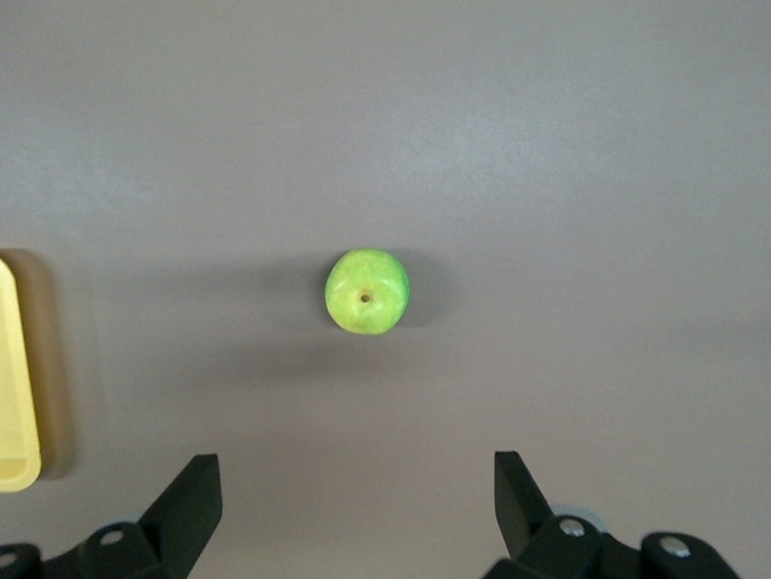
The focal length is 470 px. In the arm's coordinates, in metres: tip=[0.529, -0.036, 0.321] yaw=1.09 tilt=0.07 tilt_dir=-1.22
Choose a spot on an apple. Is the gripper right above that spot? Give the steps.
Apple: at (368, 282)
Spot straight below the gripper: (386, 310)
Gap right in the image ≈ -0.016 m
Gap up in the image ≈ 0.024 m
Image right, in the arm's axes = (cos(yaw), sin(yaw)) = (cos(1.09), sin(1.09)) = (0.462, 0.887)
Image up, in the arm's axes = (-sin(yaw), cos(yaw)) = (-0.887, 0.462)
Move = gap right · image right + gap up · image up = -0.016 · (0.462, 0.887) + 0.024 · (-0.887, 0.462) = (-0.029, -0.003) m
Target = tip + move = (0.529, -0.036) + (-0.029, -0.003) = (0.500, -0.039) m
Length of the move = √((-0.029)² + (-0.003)²) = 0.029 m
Lined up (within 0.02 m)? 0.029 ≥ 0.02, so no
